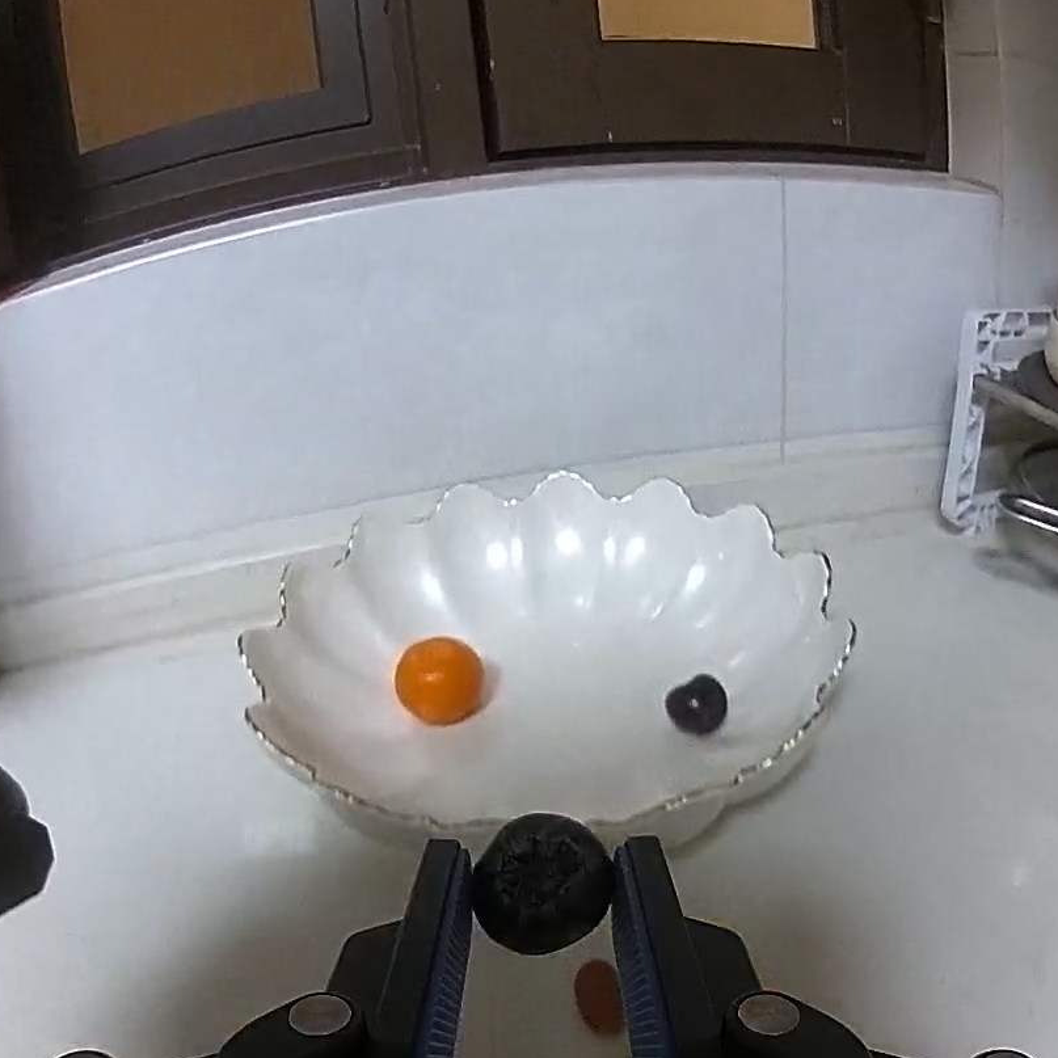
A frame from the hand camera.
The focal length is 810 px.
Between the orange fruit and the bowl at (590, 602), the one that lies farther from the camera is the bowl.
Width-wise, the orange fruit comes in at 4.3 centimeters.
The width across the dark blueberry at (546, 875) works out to 2.0 centimeters.
